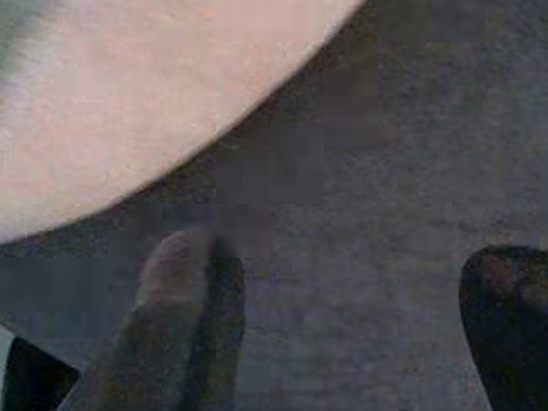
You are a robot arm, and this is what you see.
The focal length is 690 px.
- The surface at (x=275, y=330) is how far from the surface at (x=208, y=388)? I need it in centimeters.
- The surface at (x=208, y=388) and the surface at (x=275, y=330) are 18.0cm apart.
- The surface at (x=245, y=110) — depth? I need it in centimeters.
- The range from the camera to the surface at (x=245, y=110) is 21.5cm.
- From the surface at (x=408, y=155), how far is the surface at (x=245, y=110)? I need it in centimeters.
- The real-world distance between the surface at (x=408, y=155) and the surface at (x=245, y=110) is approximately 5.6cm.
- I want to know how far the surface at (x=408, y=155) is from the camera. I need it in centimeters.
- In this image, the depth of the surface at (x=408, y=155) is roughly 22.4cm.
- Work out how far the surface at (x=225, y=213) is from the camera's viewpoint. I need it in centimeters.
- Along the camera's viewing axis, the surface at (x=225, y=213) is 23.4cm out.
